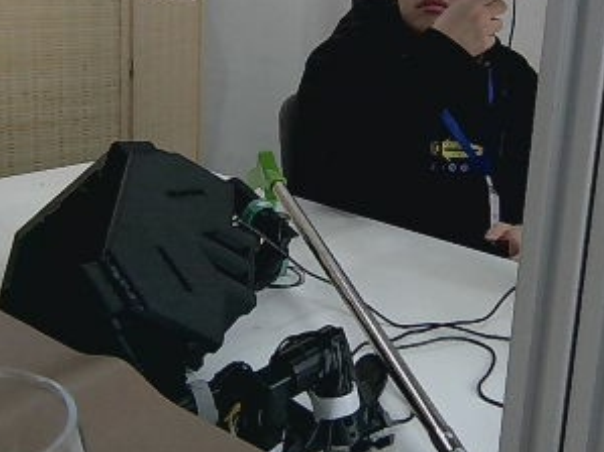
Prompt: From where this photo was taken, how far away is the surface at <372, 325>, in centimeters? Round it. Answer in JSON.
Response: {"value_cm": 91}

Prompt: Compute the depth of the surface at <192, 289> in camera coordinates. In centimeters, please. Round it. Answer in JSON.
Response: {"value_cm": 83}

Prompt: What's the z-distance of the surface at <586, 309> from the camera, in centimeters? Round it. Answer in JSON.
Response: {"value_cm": 40}

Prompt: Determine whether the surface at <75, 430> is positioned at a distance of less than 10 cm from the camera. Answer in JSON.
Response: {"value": false}

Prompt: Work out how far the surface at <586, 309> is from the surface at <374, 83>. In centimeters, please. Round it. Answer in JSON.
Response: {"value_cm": 102}

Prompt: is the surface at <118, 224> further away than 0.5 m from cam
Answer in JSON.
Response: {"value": true}

